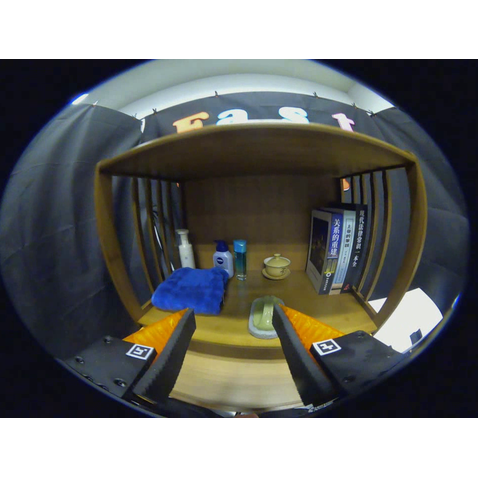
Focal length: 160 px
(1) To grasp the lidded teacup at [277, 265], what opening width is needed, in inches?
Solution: The lidded teacup at [277, 265] has a width of 3.3 in.
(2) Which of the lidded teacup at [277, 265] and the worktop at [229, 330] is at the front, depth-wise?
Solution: Weighing the lidded teacup at [277, 265] against the worktop at [229, 330] for camera distance, the nearer is the worktop.
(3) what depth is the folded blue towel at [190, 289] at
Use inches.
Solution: The camera is separated from the folded blue towel at [190, 289] by 14.6 in.
